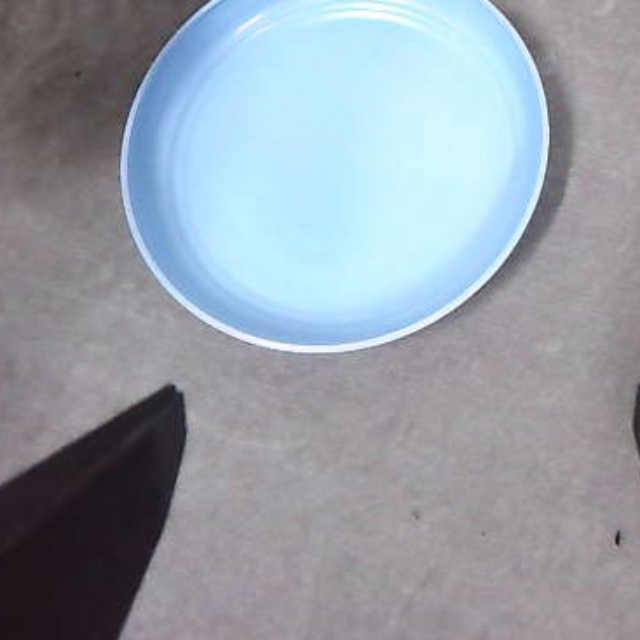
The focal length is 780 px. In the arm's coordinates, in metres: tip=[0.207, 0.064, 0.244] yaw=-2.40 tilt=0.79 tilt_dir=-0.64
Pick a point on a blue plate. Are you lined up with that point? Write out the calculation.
Blue plate: pixel (335, 152)
Where the gripper would land if it went straight down: (506, 503)
Offset right in the image ≈ -0.076 m
Offset up in the image ≈ 0.159 m
Image right, in the arm's axes = (cos(yaw), sin(yaw)) = (cos(-2.40), sin(-2.40)) = (-0.737, -0.675)
Image up, in the arm's axes = (-sin(yaw), cos(yaw)) = (0.675, -0.737)
Move = offset right * image right + offset up * image up = -0.076 * (-0.737, -0.675) + 0.159 * (0.675, -0.737) = (0.163, -0.066) m
New position = tip + move = (0.207, 0.064) + (0.163, -0.066) = (0.370, -0.002) m
Distance to move = sqrt(0.163^2 + (-0.066)^2) = 0.176 m
Lined up (within 0.02 m)? 0.176 >= 0.02, so no
